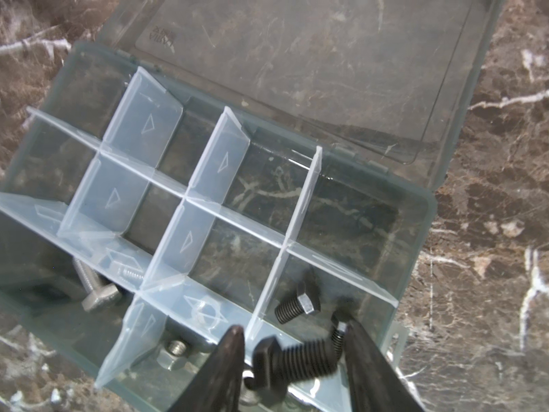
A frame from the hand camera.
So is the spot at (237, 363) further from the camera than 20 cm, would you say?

No.

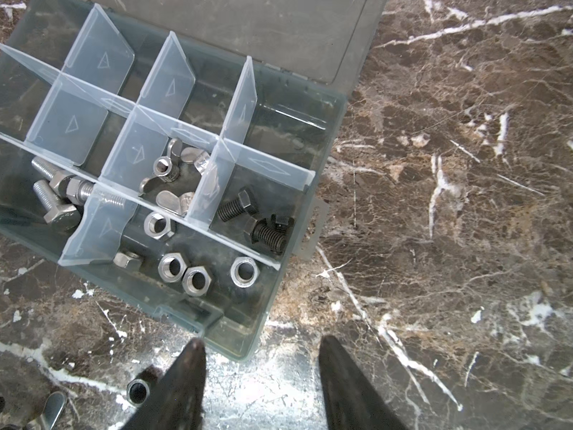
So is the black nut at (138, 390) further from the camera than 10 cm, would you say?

Yes.

